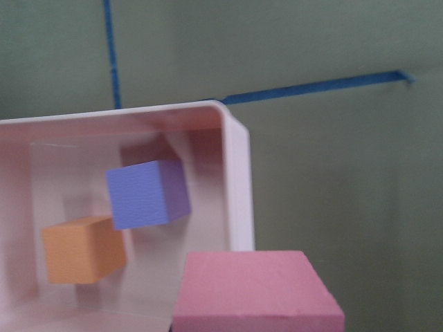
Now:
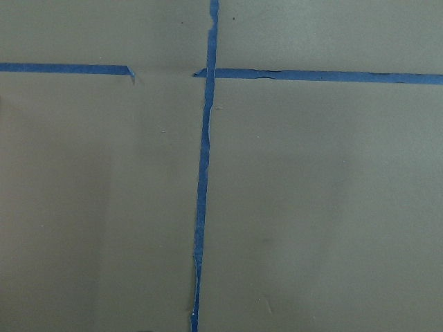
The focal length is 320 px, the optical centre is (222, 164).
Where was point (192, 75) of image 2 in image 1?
out of view
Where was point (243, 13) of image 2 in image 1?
out of view
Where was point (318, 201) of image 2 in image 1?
out of view
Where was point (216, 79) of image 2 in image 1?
out of view
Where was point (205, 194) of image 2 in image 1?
out of view
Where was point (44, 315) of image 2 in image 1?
out of view
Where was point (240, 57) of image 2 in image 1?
out of view
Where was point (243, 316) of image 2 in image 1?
out of view
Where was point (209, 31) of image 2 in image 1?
out of view
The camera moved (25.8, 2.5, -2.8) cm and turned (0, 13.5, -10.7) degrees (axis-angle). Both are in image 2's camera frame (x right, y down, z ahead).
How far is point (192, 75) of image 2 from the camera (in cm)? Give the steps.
In image 1: out of view, so can't triangulate
Estimated depth ≈ 33.8 cm
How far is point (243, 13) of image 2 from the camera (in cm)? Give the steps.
In image 1: out of view, so can't triangulate
Estimated depth ≈ 33.4 cm
